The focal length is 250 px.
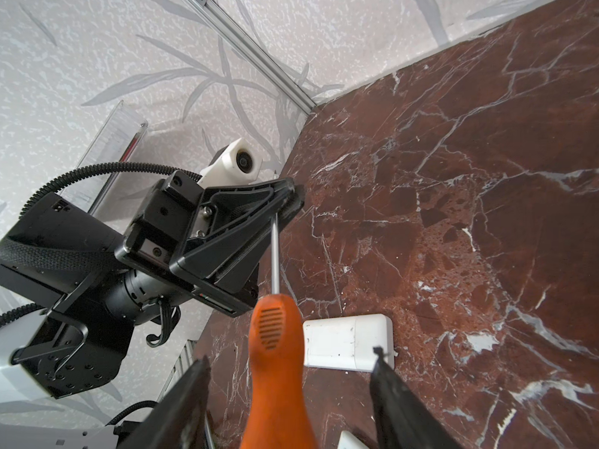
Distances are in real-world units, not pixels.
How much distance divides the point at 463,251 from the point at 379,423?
0.752ft

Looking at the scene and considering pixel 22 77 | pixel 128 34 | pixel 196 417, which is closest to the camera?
pixel 196 417

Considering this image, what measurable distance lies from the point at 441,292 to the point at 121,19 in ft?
2.532

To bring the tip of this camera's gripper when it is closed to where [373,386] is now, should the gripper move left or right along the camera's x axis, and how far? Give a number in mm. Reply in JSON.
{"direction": "right", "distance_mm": 32}

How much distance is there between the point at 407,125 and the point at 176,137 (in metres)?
0.526

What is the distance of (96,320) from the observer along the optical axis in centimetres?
19.4

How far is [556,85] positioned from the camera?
266 mm

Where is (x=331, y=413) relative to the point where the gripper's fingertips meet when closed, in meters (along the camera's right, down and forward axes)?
(0.042, 0.152, 0.197)

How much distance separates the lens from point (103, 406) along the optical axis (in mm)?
612

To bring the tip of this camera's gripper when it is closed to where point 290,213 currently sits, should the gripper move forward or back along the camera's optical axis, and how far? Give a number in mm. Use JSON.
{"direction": "forward", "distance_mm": 62}

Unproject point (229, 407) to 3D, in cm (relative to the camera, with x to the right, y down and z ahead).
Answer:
(-12.2, 29.7, 43.1)

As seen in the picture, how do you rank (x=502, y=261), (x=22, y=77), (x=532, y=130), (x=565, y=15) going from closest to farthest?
(x=502, y=261)
(x=532, y=130)
(x=565, y=15)
(x=22, y=77)

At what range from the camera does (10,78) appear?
460 mm

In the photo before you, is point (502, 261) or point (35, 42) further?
point (35, 42)

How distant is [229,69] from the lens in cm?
66.3

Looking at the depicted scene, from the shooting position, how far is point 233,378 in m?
0.457

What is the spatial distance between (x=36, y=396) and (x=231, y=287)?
0.640ft

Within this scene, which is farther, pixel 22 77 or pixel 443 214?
pixel 22 77

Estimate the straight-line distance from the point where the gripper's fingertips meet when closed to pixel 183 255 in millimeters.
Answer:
91

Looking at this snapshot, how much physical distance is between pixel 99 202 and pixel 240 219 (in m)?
0.476

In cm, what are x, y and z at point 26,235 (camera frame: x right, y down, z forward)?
(-18.1, 0.7, 15.7)

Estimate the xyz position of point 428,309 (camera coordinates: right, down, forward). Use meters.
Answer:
(0.130, 0.080, 0.262)

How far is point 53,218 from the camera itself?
6.72 inches

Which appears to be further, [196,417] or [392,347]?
[392,347]

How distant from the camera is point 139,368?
2.119ft

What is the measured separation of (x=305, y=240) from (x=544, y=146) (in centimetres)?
32.9

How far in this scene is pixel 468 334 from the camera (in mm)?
230
